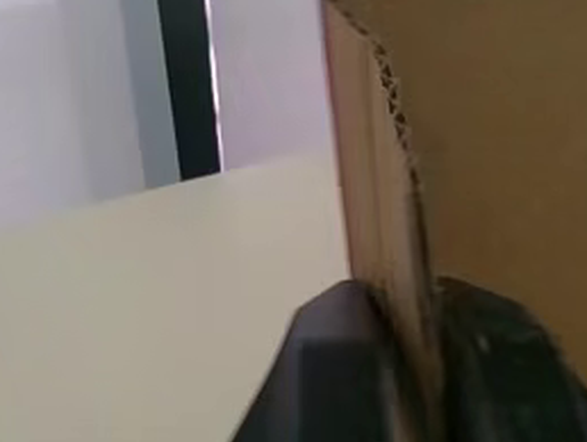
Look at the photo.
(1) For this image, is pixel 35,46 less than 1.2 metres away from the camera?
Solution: Yes.
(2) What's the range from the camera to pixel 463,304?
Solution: Around 0.080 metres.
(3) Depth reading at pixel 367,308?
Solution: Around 0.084 metres.
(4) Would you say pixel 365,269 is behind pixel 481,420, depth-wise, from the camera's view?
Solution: Yes.
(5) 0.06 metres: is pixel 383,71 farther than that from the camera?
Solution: Yes.
